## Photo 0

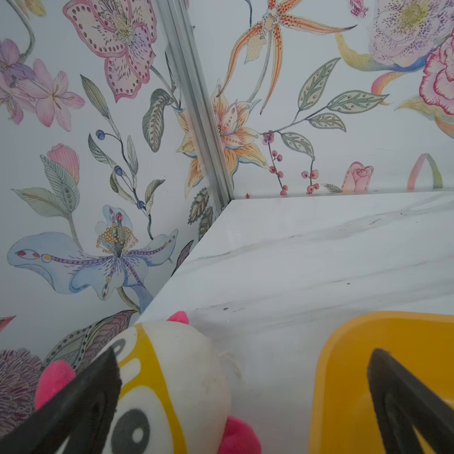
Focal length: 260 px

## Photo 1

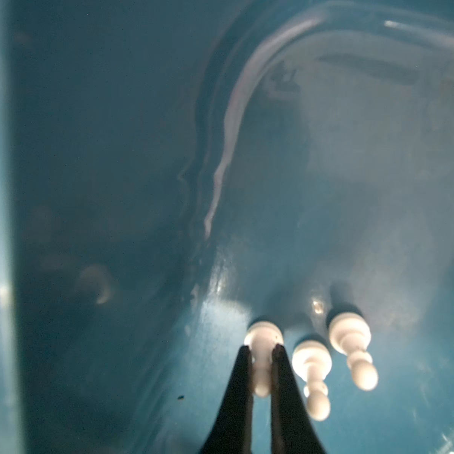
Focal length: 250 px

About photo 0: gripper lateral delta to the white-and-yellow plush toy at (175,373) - 4.2cm left
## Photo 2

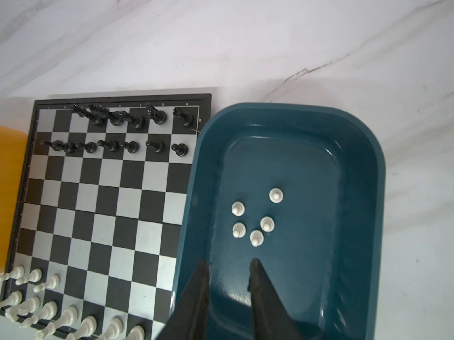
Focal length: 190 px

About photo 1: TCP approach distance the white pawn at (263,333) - 0.9cm
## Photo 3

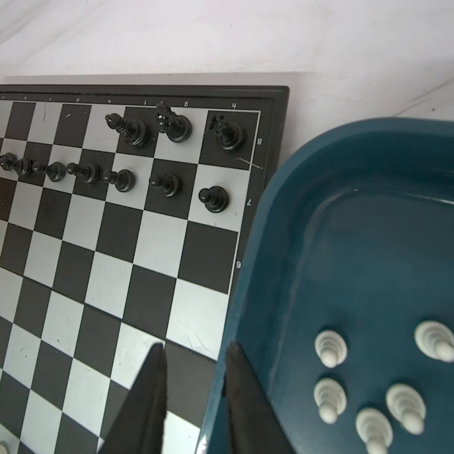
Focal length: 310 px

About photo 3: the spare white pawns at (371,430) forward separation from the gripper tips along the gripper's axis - 2.2cm
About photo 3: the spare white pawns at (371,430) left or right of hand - Right
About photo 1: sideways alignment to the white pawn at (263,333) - 0.3cm right
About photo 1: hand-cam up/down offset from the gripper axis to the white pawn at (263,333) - 0.2cm up
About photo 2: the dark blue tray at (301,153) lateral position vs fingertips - 9.0cm right
